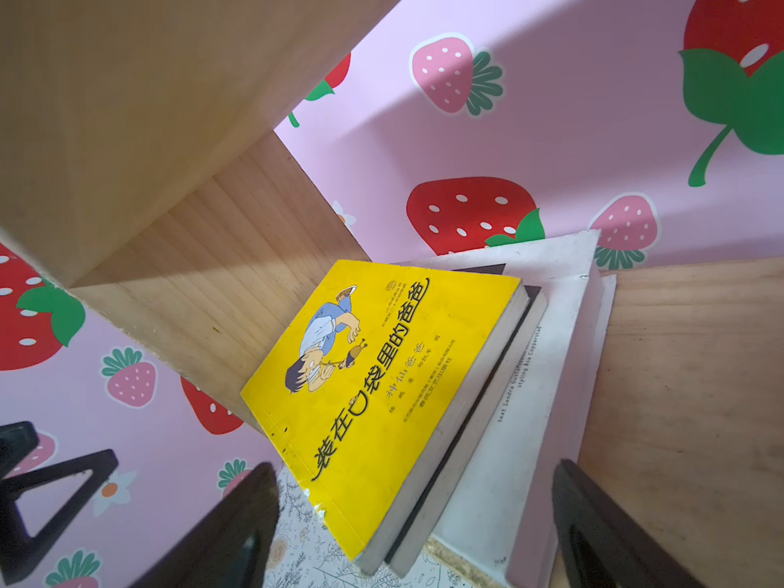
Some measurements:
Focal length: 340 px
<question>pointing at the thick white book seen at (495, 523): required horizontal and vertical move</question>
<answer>3.3 cm right and 5.0 cm down.</answer>
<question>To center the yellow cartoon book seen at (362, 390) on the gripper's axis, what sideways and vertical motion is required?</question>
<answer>Move 2.9 cm left and 5.1 cm down.</answer>
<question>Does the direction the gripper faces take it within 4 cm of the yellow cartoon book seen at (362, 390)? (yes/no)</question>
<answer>No</answer>
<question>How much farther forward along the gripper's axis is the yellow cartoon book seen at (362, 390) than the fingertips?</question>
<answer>9.2 cm along the approach axis.</answer>
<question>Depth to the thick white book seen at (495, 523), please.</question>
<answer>Around 13.4 cm.</answer>
